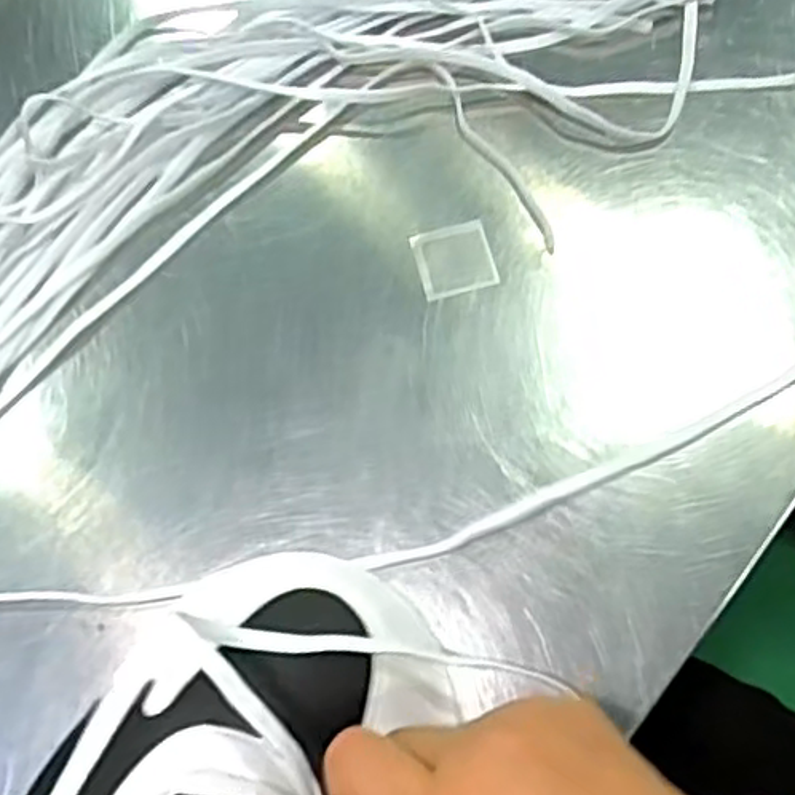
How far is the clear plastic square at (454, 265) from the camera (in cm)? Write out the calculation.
Edge pixels: (417, 271), (492, 251)
Actual size ≈ 3.6 cm
Size in pixels = √((492 - 417)² + (271 - 251)²) = 78 px
Focal length ≈ 930 px
Distance = focal length × actual size / size in pixels = 930 × 3.6 / 78 = 42.9 cm
